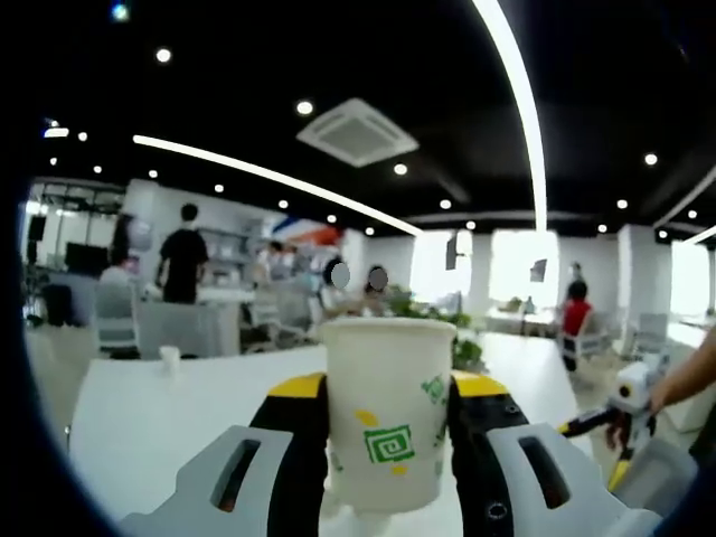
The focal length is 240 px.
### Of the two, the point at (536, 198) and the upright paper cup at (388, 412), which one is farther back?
The point at (536, 198).

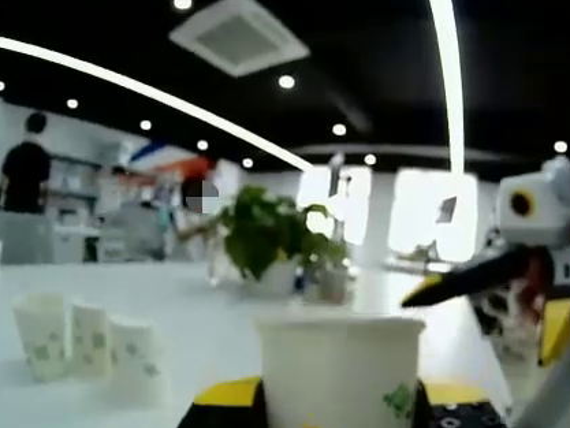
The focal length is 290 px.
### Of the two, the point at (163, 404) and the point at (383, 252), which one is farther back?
The point at (383, 252).

